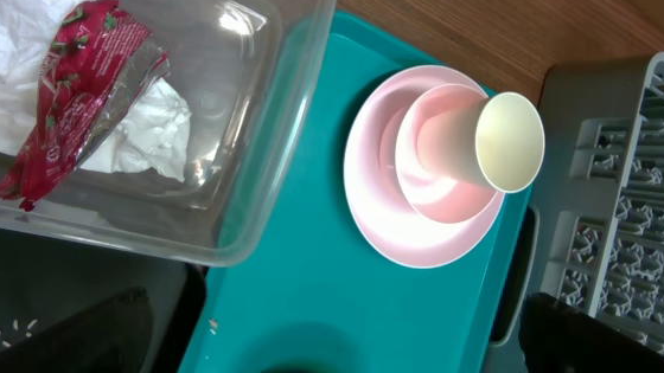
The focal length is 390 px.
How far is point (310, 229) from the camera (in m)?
0.334
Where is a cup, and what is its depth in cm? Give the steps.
Location: (480, 141)
Opposite edges: (426, 120), (543, 151)
Apparent span = √((543 - 426)² + (151 - 120)²) = 121 px
Physical span ≈ 9.7 cm
Distance from the camera = focal length × physical span / apparent span = 390 × 9.7 / 121 = 31.3 cm
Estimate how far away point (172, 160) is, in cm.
26.3
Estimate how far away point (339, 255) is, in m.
0.347
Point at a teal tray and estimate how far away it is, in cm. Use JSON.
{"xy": [319, 309], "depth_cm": 34.3}
